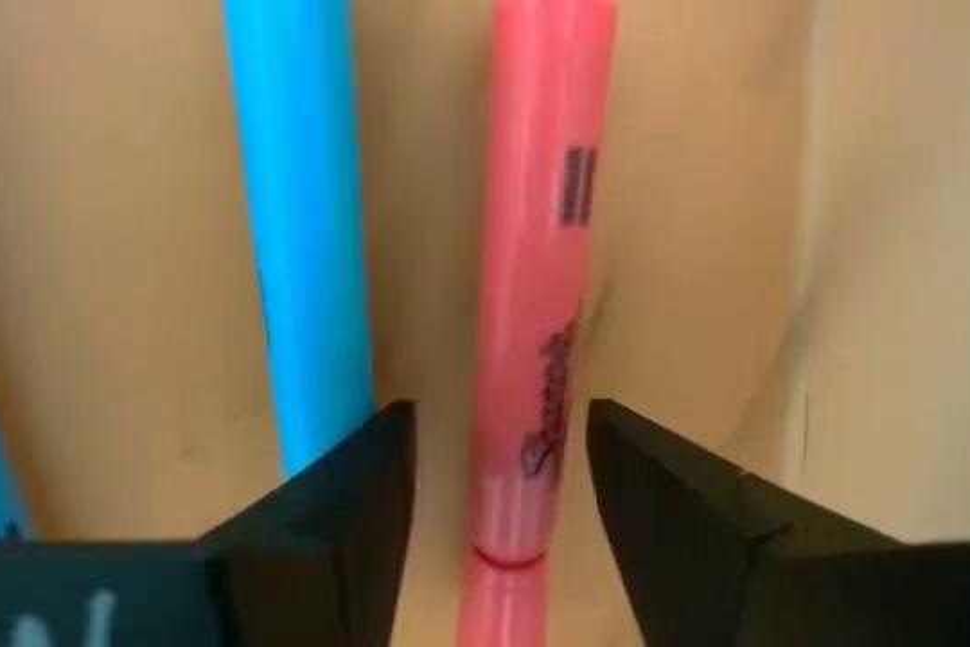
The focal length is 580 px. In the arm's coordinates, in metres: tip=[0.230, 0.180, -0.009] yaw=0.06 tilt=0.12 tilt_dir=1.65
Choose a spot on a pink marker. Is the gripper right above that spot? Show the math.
Pink marker: at (534, 286)
Going straight down, the gripper lands at: (507, 430)
Offset right in the image ≈ 0.003 m
Offset up in the image ≈ 0.030 m
Image right, in the arm's axes = (cos(yaw), sin(yaw)) = (cos(0.06), sin(0.06)) = (0.998, 0.060)
Image up, in the arm's axes = (-sin(yaw), cos(yaw)) = (-0.060, 0.998)
Move = offset right * image right + offset up * image up = 0.003 * (0.998, 0.060) + 0.030 * (-0.060, 0.998) = (0.001, 0.030) m
Target = tip + move = (0.230, 0.180) + (0.001, 0.030) = (0.231, 0.210) m
Length of the move = sqrt(0.001^2 + 0.030^2) = 0.030 m
Lined up (within 0.02 m)? 0.030 >= 0.02, so no
